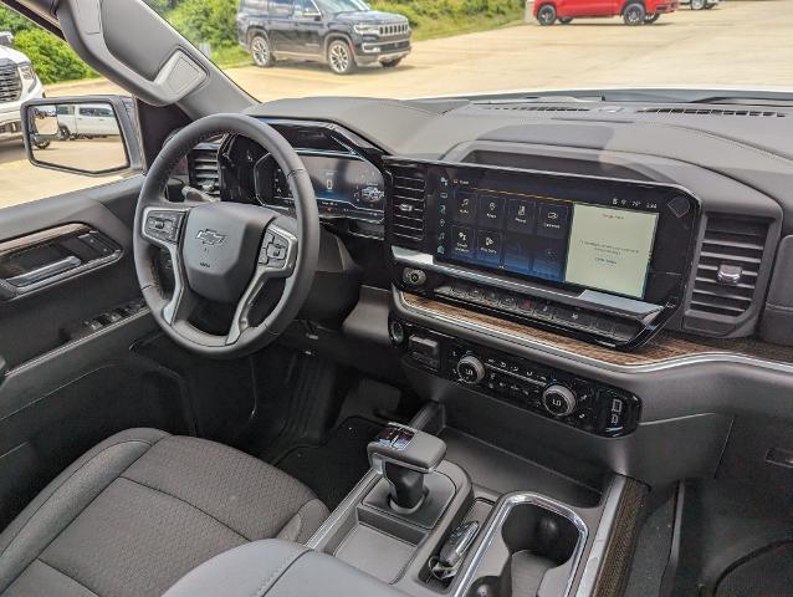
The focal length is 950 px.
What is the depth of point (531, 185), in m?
1.264
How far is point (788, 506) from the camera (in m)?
1.430
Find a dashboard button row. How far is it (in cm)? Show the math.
Location: (542, 310)
Edges: (438, 287), (637, 332)
Size in pixels = √((637 - 438)² + (332 - 287)²) = 204 px
True size ≈ 28.3 cm
Distance from the camera = focal length × true size / size in pixels = 950 × 28.3 / 204 = 131.8 cm
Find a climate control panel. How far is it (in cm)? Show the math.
Location: (522, 382)
Edges: (393, 337), (637, 422)
Size in pixels = √((637 - 393)² + (422 - 337)²) = 258 px
True size ≈ 37.0 cm
Distance from the camera = focal length × true size / size in pixels = 950 × 37.0 / 258 = 136.2 cm
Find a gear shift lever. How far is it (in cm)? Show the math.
Location: (405, 463)
Edges: (404, 425), (408, 513)
Size in pixels = √((408 - 404)² + (513 - 425)²) = 88 px
True size ≈ 11.6 cm
Distance from the camera = focal length × true size / size in pixels = 950 × 11.6 / 88 = 125.2 cm
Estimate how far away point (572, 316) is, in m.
1.297
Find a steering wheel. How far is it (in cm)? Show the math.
Location: (225, 244)
Edges: (220, 356), (230, 115)
Size in pixels = √((230 - 220)² + (356 - 115)²) = 241 px
True size ≈ 34.1 cm
Distance from the camera = focal length × true size / size in pixels = 950 × 34.1 / 241 = 134.4 cm
